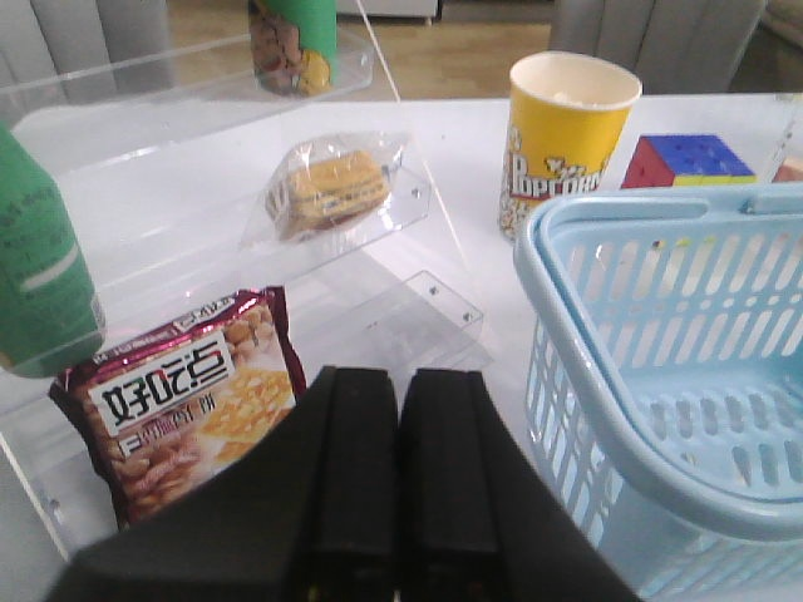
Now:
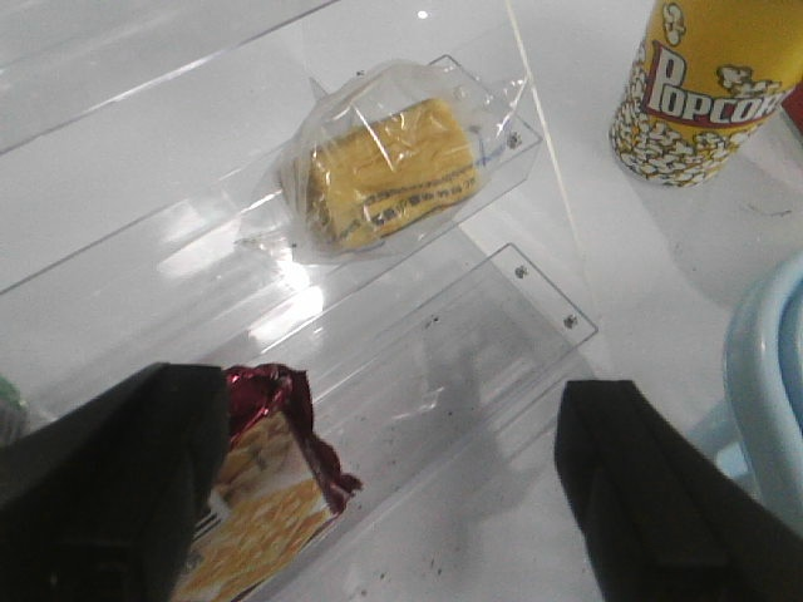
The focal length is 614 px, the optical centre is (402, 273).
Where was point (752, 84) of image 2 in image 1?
[567, 168]
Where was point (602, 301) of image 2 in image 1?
[493, 314]
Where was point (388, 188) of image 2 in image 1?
[332, 187]
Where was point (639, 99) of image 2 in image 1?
[507, 189]
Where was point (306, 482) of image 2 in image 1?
[282, 373]
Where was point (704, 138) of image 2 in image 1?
hidden
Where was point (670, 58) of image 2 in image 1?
[518, 158]
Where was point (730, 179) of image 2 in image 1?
hidden
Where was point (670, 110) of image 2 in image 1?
[525, 192]
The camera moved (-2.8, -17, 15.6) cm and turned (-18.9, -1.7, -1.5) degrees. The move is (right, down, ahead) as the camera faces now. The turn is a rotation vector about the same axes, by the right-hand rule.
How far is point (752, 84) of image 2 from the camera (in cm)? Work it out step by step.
In image 1: (567, 168)
Lens distortion: small
With the camera's turn undone = (567, 168) rotated by (18.9, 1.7, 1.5) degrees = (614, -58)
Shift in y = -58 - 84 = -142 px
Pixels from centre = -58 - 273 = -331 px
Depth = (focal length · move down - pixels from centre · move ahead) / shift = (614 · (-17) - (-331) · 15.6) / (-142) = (-10438 - (-5163.6)) / (-142) = -5274.4 / (-142) = 37.1 cm
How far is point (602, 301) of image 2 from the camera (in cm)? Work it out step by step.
In image 1: (493, 314)
Lens distortion: small
With the camera's turn undone = (493, 314) rotated by (18.9, 1.7, 1.5) degrees = (517, 110)
Shift in y = 110 - 301 = -191 px
Pixels from centre = 110 - 273 = -163 px
Depth = (focal length · move down - pixels from centre · move ahead) / shift = (614 · (-17) - (-163) · 15.6) / (-191) = (-10438 - (-2542.8)) / (-191) = -7895.2 / (-191) = 41.3 cm
